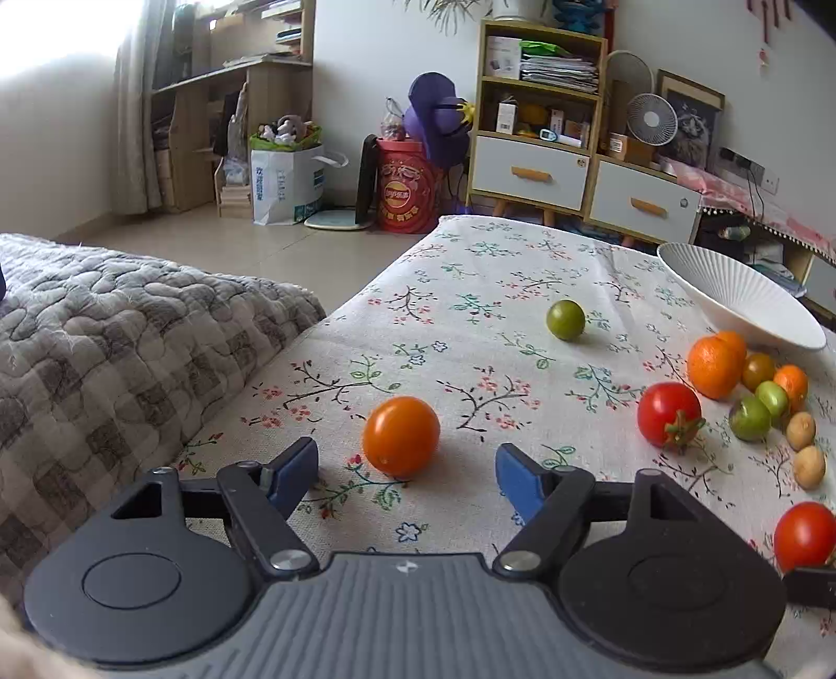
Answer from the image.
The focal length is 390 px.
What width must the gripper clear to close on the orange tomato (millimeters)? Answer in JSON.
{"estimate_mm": 31}
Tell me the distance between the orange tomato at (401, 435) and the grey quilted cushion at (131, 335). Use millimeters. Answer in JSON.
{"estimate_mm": 129}
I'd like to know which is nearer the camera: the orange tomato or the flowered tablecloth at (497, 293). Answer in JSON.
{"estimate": "orange tomato"}
